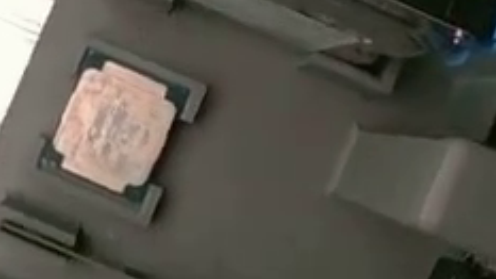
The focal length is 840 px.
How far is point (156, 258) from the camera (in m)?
0.362
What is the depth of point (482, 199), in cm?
23.0
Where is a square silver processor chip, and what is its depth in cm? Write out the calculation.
Pixel: (120, 116)
Endpoints: (90, 182), (138, 73)
Size in pixels = √((138 - 90)² + (182 - 73)²) = 119 px
Real size ≈ 5.0 cm
Distance = focal length × real size / size in pixels = 840 × 5.0 / 119 = 35.3 cm
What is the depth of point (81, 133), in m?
0.349
